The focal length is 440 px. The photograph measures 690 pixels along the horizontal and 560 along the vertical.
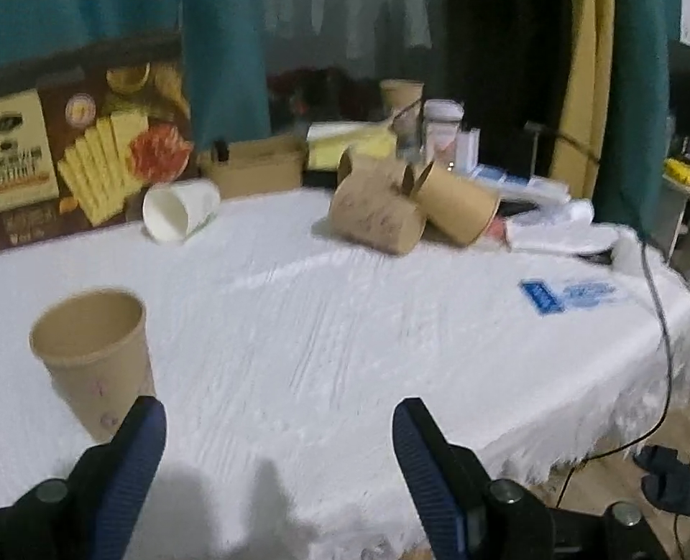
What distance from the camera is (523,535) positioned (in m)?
0.06

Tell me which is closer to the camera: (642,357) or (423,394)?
(423,394)

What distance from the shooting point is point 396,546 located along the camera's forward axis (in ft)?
0.84

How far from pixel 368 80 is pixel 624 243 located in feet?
3.16

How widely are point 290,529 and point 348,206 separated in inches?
12.86

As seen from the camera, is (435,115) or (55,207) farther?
(435,115)

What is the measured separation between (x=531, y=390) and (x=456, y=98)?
1.15 metres

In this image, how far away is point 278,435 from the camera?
0.854 feet

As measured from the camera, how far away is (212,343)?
1.106 feet

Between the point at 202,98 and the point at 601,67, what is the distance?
2.872ft

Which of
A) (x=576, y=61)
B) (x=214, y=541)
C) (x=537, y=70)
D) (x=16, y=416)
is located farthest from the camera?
(x=537, y=70)

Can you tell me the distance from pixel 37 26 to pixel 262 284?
1.753 ft

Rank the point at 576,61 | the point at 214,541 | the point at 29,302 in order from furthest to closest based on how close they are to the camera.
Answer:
the point at 576,61 → the point at 29,302 → the point at 214,541

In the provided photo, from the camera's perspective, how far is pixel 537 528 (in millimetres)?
66

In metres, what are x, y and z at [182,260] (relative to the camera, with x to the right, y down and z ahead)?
(-0.177, -0.022, 0.460)

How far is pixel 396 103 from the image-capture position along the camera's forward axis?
0.68 metres

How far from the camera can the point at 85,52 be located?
1.409 feet

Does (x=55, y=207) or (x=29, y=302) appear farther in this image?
(x=55, y=207)

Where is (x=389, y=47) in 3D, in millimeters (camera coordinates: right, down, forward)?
(156, -697, 1194)

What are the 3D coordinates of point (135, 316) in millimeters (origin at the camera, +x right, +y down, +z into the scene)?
(-125, 22, 244)

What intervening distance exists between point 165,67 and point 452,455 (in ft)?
1.84

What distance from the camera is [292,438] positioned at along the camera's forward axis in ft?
0.85

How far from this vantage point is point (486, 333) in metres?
0.35
